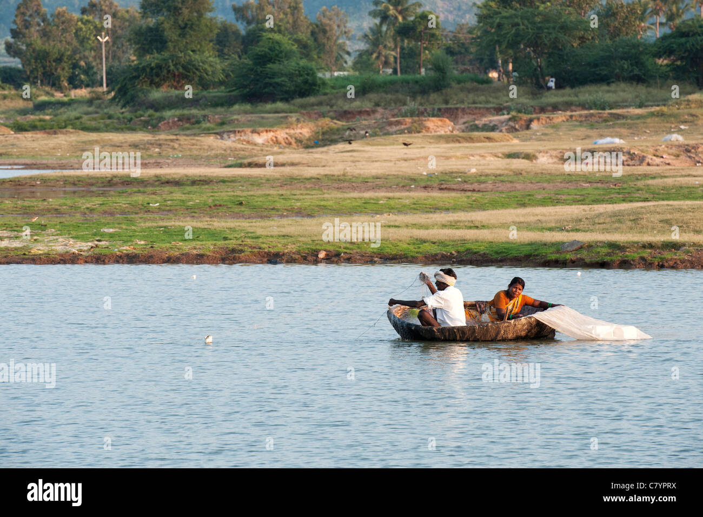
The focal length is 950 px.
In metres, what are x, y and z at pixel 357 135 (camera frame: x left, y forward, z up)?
(-0.43, 66.31, 8.58)

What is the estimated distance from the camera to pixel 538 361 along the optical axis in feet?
49.4

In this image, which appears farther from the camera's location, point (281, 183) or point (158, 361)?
point (281, 183)

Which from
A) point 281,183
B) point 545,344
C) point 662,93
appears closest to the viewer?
point 545,344

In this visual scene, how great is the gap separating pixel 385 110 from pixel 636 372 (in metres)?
61.9

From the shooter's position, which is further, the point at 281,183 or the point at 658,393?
the point at 281,183

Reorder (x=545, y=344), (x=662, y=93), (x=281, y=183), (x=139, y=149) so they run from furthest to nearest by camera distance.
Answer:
(x=662, y=93), (x=139, y=149), (x=281, y=183), (x=545, y=344)

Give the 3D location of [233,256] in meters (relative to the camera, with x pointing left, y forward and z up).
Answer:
(3.21, 25.81, 0.04)

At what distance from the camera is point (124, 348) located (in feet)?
52.6

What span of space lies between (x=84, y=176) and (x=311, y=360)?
108 feet

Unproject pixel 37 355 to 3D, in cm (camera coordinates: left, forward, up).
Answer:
(512, 1546, -159)

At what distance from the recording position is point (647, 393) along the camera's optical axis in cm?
1310

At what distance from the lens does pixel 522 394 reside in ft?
42.8

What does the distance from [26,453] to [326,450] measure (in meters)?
3.37

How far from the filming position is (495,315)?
16.8 m

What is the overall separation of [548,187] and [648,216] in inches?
480

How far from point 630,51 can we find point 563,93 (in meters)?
7.58

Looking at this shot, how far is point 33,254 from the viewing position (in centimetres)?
2594

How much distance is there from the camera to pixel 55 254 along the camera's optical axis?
2600 centimetres

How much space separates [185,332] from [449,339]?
4.82m

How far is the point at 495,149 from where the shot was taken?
179ft

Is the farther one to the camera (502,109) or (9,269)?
(502,109)

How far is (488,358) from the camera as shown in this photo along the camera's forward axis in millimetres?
15219
